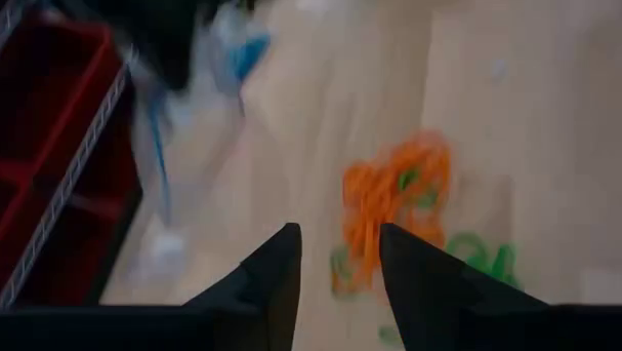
How far does the surface at <545, 248> lie from the point of view of this shot? [inches] Answer in JSON. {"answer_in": 10.0}
If I'm looking through this camera, how far away is the surface at <34, 78>? [inches] Answer in JSON. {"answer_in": 45.2}
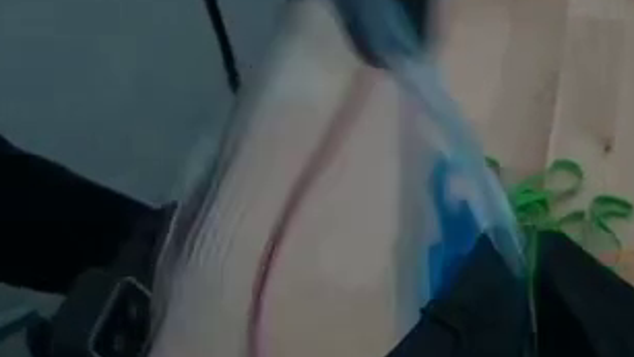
How far does the surface at <449, 85> lie from the point of view of this shot? [inches] Answer in JSON. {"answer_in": 18.4}
If I'm looking through this camera, how far away is the surface at <151, 157>? [inches] Answer in JSON. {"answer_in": 54.5}
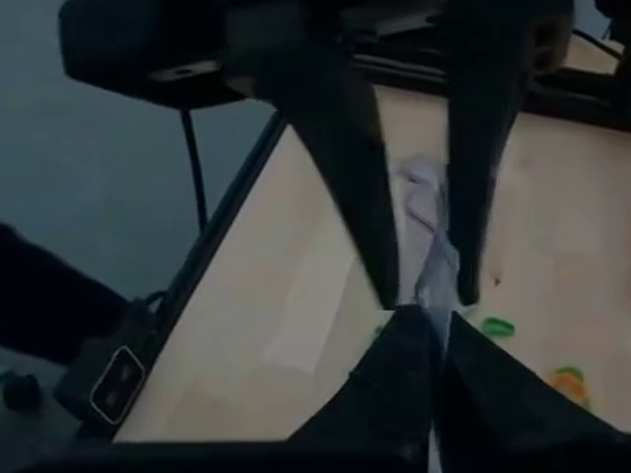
How far does the surface at <386, 433> lie from the point of view of this shot? [inches] Answer in JSON. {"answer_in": 2.3}
If I'm looking through this camera, how far away is the surface at <2, 93>? [inches] Answer in JSON. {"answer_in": 71.3}
